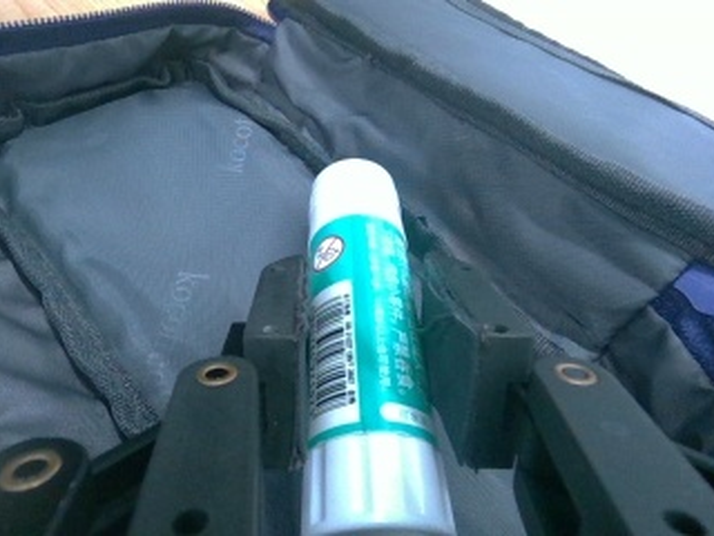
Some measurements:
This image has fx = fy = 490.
### Determine whether pixel (x=128, y=235) is positioned farther from the camera than pixel (x=280, y=313). True or false?
True

### Determine whether pixel (x=222, y=128) is positioned farther from the camera than pixel (x=570, y=347). True or false?
True

### Determine whether pixel (x=570, y=137) is positioned farther from the camera than pixel (x=355, y=226). True or false?
True

### distance from pixel (x=570, y=137) to pixel (x=355, y=226) in inches?
2.6 in

### please estimate depth for pixel (x=52, y=52)
(Unit: inches)
5.6 in

### From pixel (x=52, y=52), how far is pixel (x=222, y=128) in inches?
2.2 in

### How much is the distance from pixel (x=280, y=313) to pixel (x=570, y=347) in inches?
3.6 in

